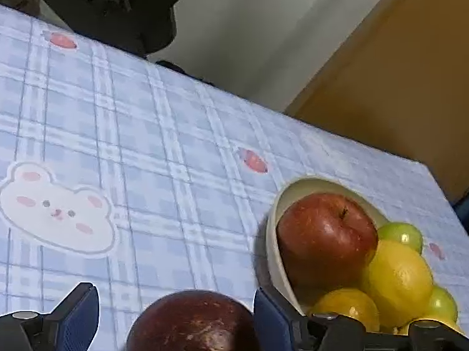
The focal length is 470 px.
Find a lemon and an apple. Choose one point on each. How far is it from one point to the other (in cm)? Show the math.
Lemon: pixel (399, 280), depth ≈ 27.1 cm
Apple: pixel (328, 239), depth ≈ 25.2 cm
Gap across the image ≈ 6.5 cm
Depth gap = 27.1 - 25.2 = 1.9 cm
Distance = √(gap across the image² + depth gap²) = √(6.5² + 1.9²) = 6.8 cm
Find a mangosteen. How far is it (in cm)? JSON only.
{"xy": [192, 339], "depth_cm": 15.8}
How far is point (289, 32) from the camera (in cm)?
120.0
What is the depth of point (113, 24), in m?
0.99
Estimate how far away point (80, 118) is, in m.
0.29
